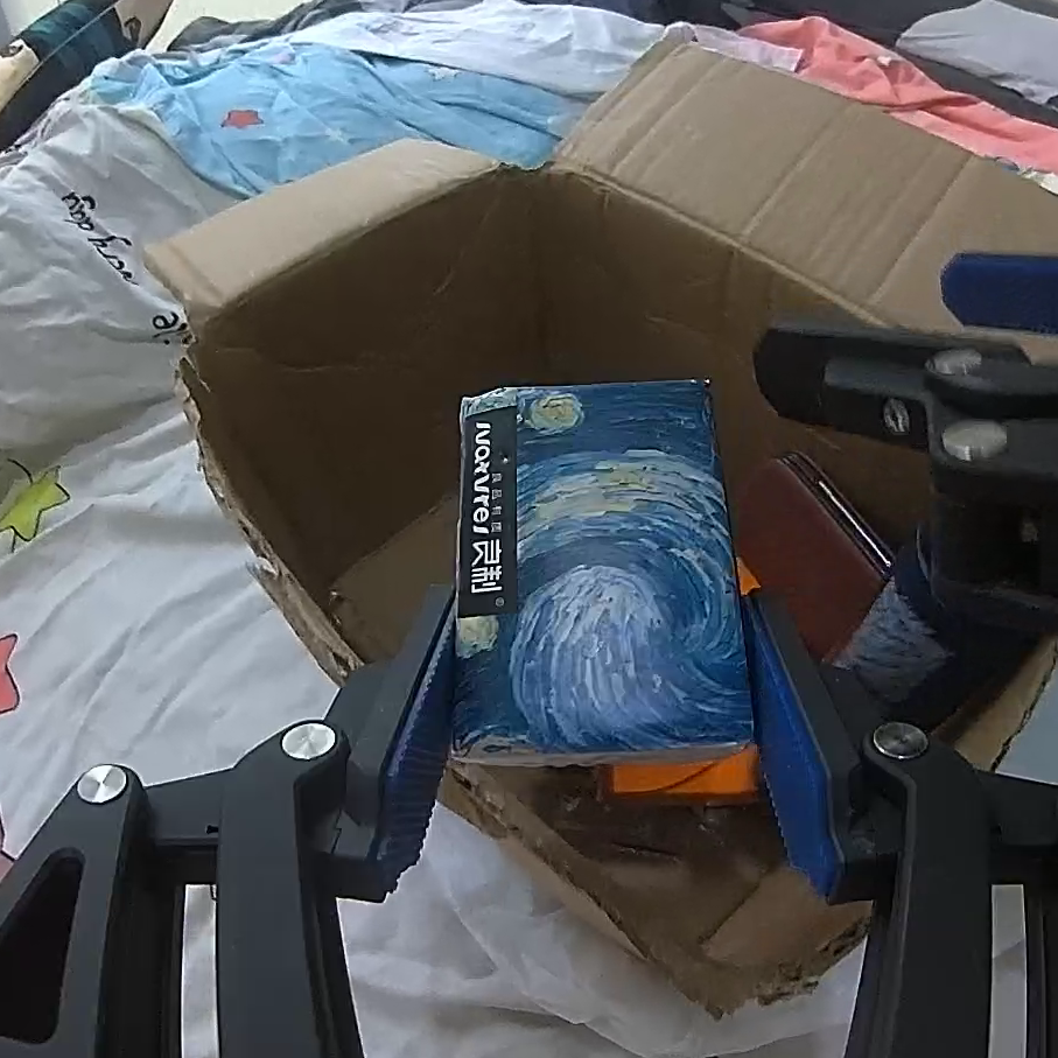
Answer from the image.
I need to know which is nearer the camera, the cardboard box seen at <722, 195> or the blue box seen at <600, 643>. the blue box
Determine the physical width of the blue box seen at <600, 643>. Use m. roughly 0.042 m
